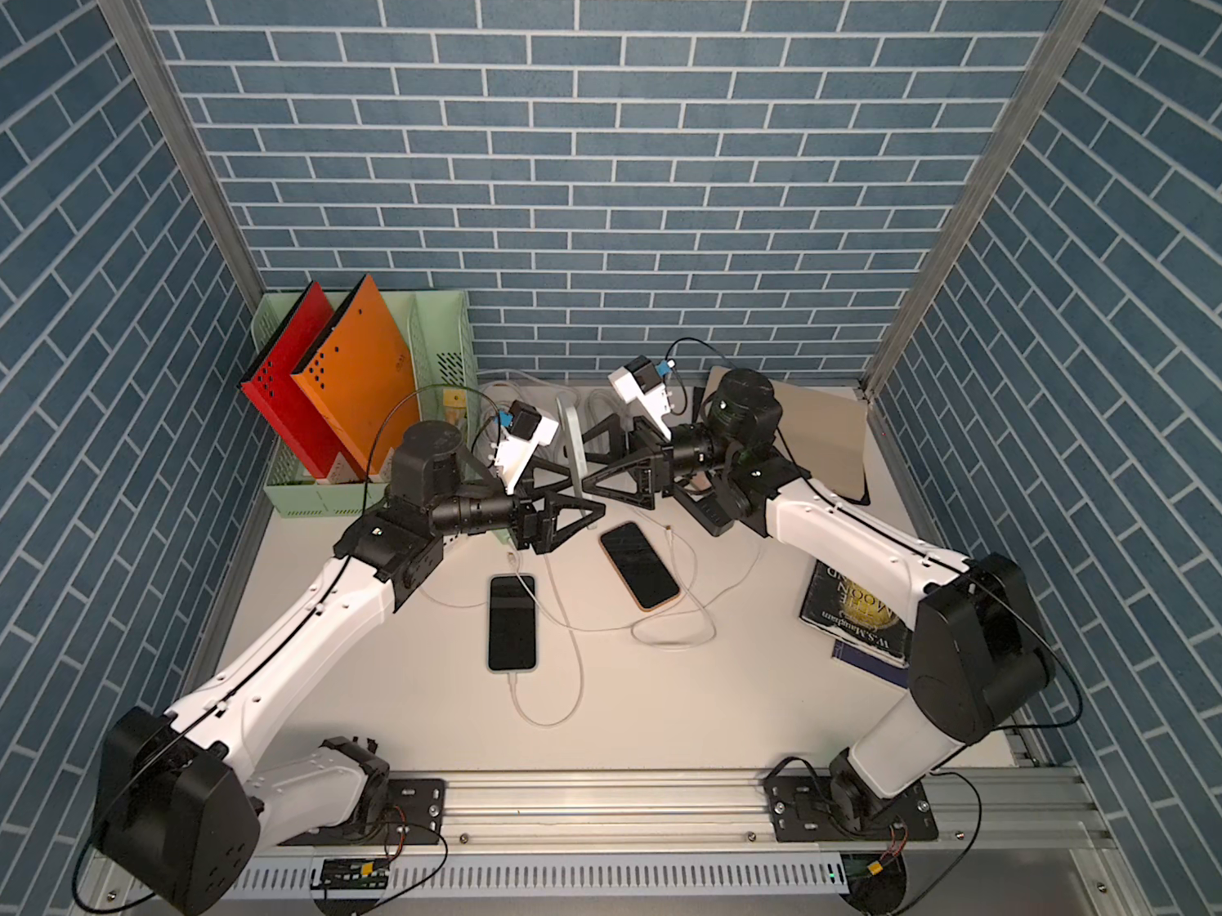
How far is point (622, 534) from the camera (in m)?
1.003
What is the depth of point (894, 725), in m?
0.574
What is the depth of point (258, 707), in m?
0.431
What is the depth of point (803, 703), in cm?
96.9
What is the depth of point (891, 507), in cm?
107.4
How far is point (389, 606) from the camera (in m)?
0.546
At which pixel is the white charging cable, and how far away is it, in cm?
(702, 600), 93.8 cm
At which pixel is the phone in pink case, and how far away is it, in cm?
(647, 578), 95.2 cm
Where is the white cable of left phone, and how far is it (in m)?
(573, 634), 0.905 m
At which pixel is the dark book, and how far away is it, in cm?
(874, 631), 88.0 cm
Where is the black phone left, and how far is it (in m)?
(512, 607), 0.916 m
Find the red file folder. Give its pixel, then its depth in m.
(270, 380), 0.842 m
